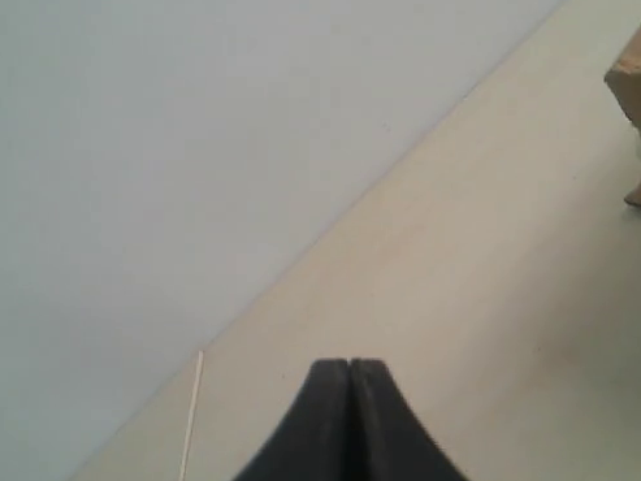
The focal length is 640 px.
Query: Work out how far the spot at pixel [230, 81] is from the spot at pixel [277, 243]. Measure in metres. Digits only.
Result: 0.183
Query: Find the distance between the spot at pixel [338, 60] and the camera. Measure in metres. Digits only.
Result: 0.614
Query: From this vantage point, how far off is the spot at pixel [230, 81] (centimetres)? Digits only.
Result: 60.9
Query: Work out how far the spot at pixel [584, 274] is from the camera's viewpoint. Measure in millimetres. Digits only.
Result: 366
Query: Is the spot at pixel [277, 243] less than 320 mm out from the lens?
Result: no
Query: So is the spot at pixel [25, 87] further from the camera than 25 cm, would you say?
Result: yes
